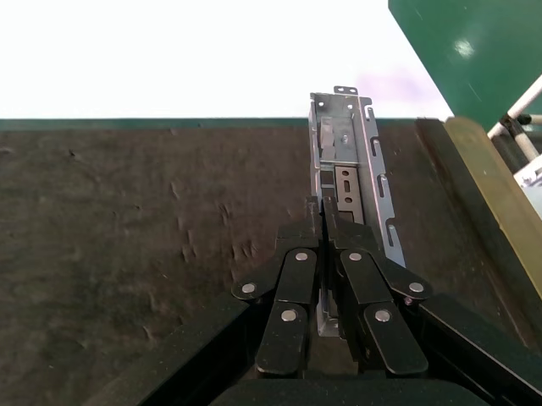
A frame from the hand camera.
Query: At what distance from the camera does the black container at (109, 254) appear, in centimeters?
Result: 20.7 centimeters.
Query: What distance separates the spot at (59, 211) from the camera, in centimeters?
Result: 21.8 centimeters.
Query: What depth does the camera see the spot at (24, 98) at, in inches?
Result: 13.8 inches.
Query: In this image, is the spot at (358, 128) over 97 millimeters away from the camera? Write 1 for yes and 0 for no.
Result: 1
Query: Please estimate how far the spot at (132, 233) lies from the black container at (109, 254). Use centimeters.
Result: 1.6 centimeters.
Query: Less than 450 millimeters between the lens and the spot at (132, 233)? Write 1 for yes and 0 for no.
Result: 1
